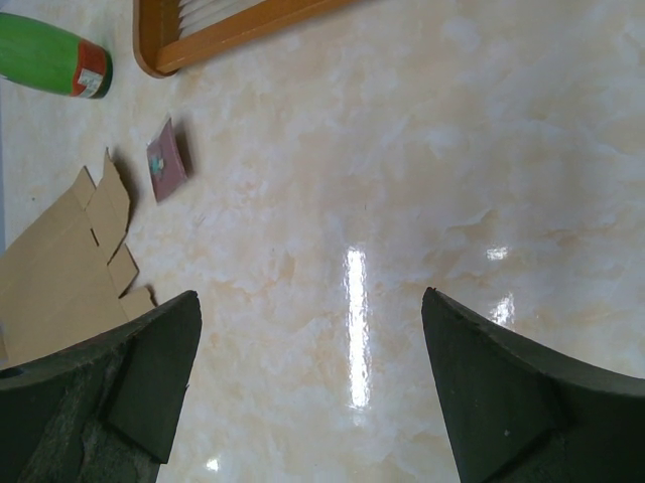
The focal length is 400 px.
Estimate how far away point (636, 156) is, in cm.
17.3
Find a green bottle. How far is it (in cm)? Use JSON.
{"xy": [43, 57], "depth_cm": 39.4}
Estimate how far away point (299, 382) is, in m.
0.29
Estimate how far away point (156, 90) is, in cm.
39.7
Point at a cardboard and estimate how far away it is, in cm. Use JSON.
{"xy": [68, 271], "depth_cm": 48.3}
